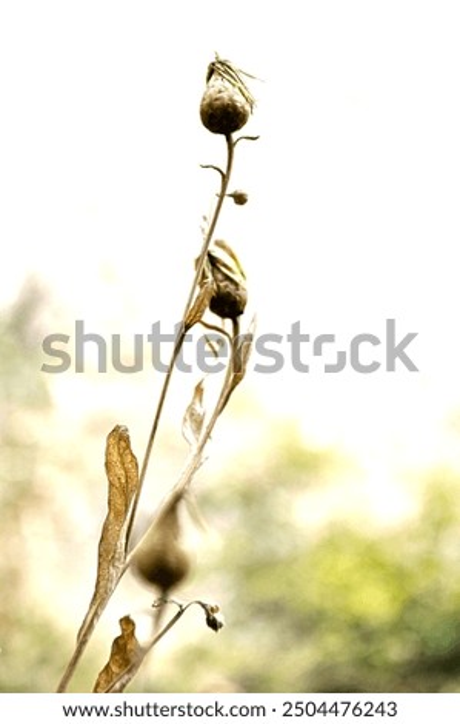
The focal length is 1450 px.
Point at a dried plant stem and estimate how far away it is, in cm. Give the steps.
Location: (159, 412)
Opposite edges: (62, 689), (233, 139)
Size in pixels = sqrt((233 - 62)^2 + (689 - 139)^2) = 576 px
True size ≈ 15.8 cm
Depth = focal length * true size / size in pixels = 1450 * 15.8 / 576 = 39.8 cm
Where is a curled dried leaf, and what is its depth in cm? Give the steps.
Location: (120, 660)
Opposite edges: (108, 692), (134, 623)
Size in pixels = sqrt((134 - 108)^2 + (692 - 623)^2) = 74 px
True size ≈ 2.1 cm
Depth = focal length * true size / size in pixels = 1450 * 2.1 / 74 = 41.1 cm
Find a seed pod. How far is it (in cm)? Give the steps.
Location: (163, 553)
Opposite edges: (162, 593), (173, 501)
Size in pixels = sqrt((173 - 162)^2 + (593 - 501)^2) = 93 px
True size ≈ 2.5 cm
Depth = focal length * true size / size in pixels = 1450 * 2.5 / 93 = 39.0 cm
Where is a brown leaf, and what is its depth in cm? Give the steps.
Location: (113, 522)
Opposite edges: (88, 633), (126, 429)
Size in pixels = sqrt((126 - 88)^2 + (633 - 429)^2) = 208 px
True size ≈ 5.7 cm
Depth = focal length * true size / size in pixels = 1450 * 5.7 / 208 = 39.7 cm
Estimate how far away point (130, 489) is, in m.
0.400
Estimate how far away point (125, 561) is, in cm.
39.4
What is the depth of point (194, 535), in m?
0.390
